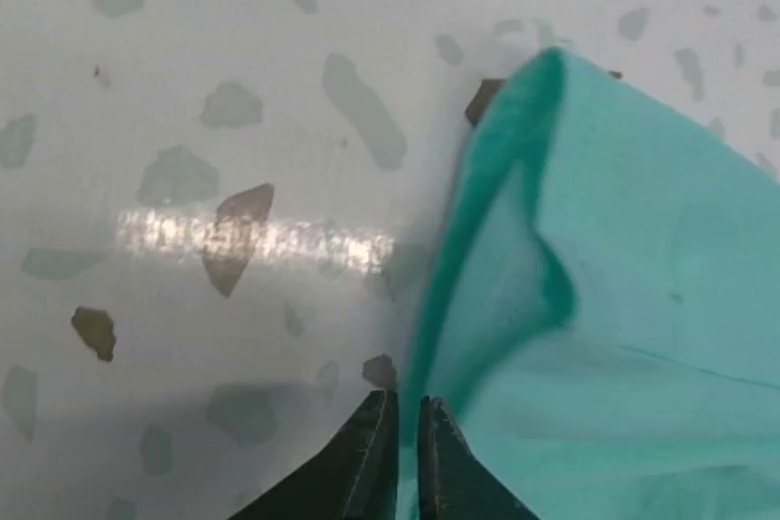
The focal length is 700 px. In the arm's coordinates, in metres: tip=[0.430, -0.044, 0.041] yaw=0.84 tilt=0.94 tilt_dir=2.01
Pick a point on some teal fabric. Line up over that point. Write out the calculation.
Teal fabric: at (676, 358)
Where the gripper would land: (351, 390)
Error right in the image: about 0.104 m
Error up in the image: about 0.004 m
Image right, in the arm's axes = (cos(yaw), sin(yaw)) = (cos(0.84), sin(0.84)) = (0.667, 0.745)
Image up, in the arm's axes = (-sin(yaw), cos(yaw)) = (-0.745, 0.667)
Move = error right * image right + error up * image up = 0.104 * (0.667, 0.745) + 0.004 * (-0.745, 0.667) = (0.066, 0.080) m
Goal = tip + move = (0.430, -0.044) + (0.066, 0.080) = (0.496, 0.036) m
Length of the move = sqrt(0.066^2 + 0.080^2) = 0.104 m
Already lined up (within 0.02 m)? 0.104 >= 0.02, so no
